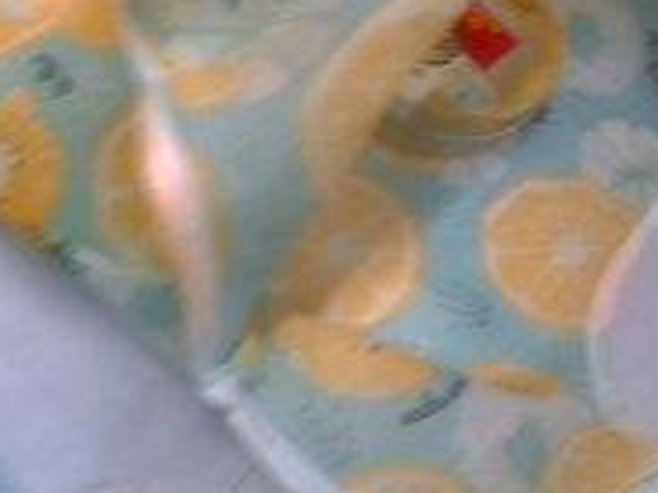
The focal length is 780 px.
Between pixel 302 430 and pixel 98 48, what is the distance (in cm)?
10.2

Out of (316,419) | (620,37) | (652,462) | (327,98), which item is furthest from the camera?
(620,37)

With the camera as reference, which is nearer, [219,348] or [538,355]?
[219,348]

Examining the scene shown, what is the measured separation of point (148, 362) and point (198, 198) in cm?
6.2

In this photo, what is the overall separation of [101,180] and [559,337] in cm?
13.4

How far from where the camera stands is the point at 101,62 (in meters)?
0.182

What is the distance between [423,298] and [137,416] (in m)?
0.085

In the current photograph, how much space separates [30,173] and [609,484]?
6.58 inches

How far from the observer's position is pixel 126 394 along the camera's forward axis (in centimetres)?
19.1

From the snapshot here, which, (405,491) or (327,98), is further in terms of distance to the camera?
(405,491)

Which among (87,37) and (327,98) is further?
(87,37)

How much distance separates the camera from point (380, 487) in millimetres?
173

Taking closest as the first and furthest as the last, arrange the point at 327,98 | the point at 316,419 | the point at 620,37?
the point at 327,98
the point at 316,419
the point at 620,37

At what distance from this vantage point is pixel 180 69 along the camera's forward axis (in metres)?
0.159

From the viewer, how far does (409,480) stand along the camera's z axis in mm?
177

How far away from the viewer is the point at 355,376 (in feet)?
0.599

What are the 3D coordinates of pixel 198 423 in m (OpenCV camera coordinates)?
(-0.033, 0.044, 0.192)

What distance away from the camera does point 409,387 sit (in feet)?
0.613

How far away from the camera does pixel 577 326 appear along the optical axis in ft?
0.749

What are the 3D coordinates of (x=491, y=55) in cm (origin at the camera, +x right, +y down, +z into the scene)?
(4.8, -5.7, 23.2)

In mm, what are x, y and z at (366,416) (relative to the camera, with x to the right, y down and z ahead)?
(8, 39, 179)

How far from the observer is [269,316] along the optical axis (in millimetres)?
193

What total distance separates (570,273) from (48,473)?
6.10 inches
